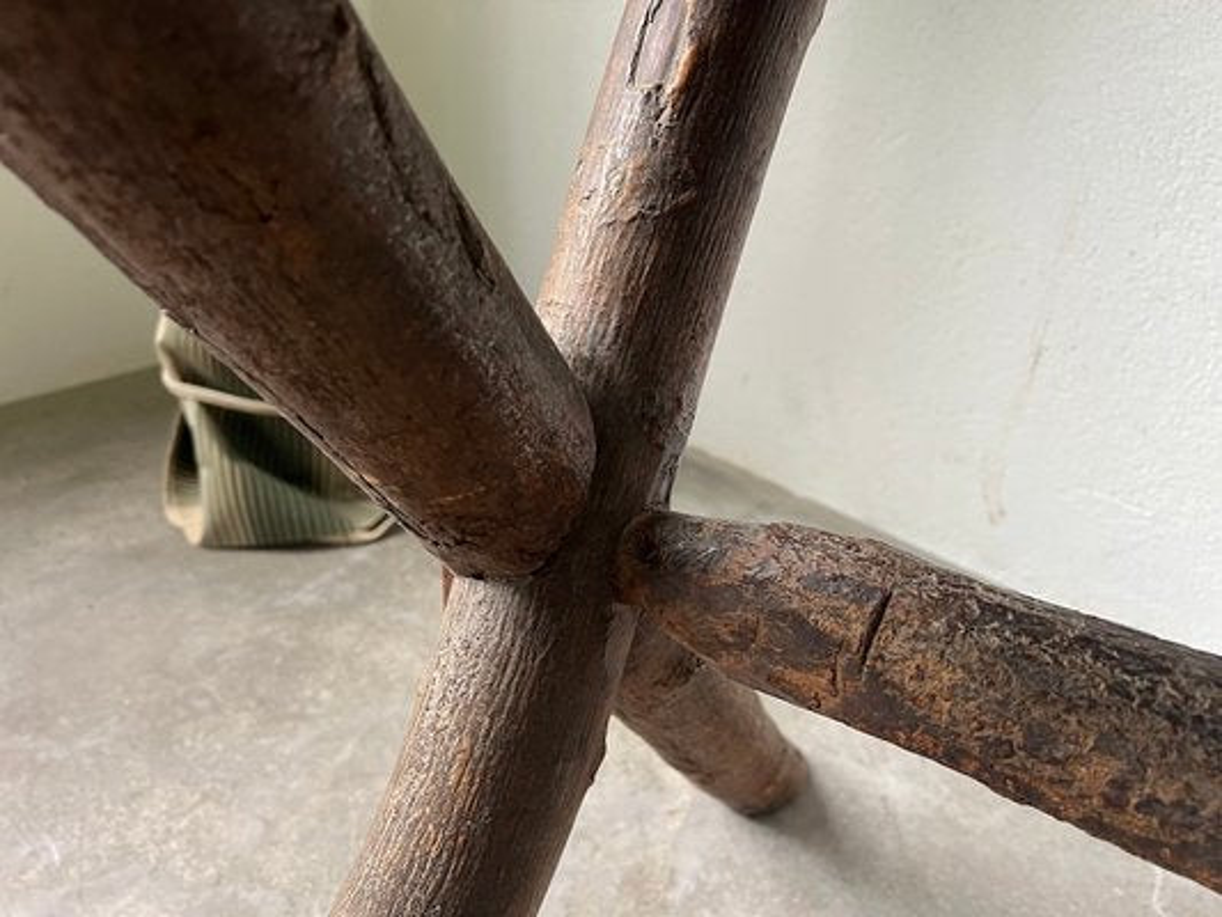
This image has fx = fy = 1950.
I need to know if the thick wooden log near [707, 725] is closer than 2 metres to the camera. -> yes
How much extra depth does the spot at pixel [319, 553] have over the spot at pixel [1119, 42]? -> around 0.226 metres
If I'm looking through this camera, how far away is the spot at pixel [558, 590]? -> around 0.715 metres
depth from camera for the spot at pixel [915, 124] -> around 1.070 metres
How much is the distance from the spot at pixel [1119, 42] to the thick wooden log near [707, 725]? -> around 0.397 metres
